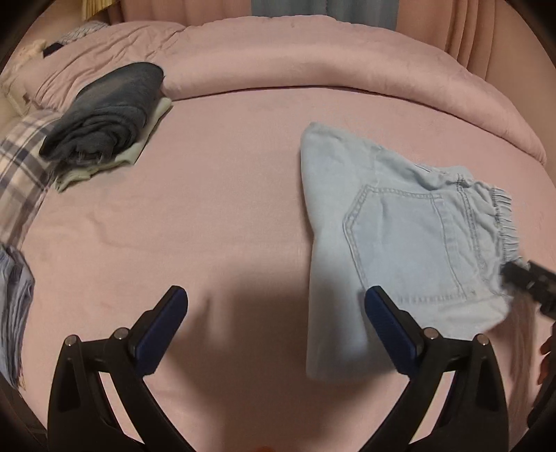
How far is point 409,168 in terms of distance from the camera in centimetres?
16.6

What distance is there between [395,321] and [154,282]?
0.165 meters

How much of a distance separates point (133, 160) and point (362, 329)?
312mm

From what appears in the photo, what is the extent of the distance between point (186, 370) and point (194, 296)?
0.055 m

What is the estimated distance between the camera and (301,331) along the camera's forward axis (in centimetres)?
12.7

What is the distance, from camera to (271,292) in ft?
0.466

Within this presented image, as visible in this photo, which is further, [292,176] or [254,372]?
[292,176]

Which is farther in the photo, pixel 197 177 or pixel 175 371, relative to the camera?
pixel 197 177

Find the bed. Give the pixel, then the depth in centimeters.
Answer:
[208, 208], 18.6 centimeters

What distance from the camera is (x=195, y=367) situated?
0.379ft

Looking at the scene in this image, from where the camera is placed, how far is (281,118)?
10.16 inches

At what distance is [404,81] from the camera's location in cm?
26.9

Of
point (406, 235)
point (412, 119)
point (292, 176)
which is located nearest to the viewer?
point (406, 235)

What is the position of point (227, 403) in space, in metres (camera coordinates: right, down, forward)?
(-0.031, 0.110, 0.102)

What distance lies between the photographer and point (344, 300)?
0.111 metres

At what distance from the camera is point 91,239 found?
0.173 m

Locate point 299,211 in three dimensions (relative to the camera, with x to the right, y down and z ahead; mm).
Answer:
(19, -16, 176)

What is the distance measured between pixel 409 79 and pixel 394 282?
0.384m
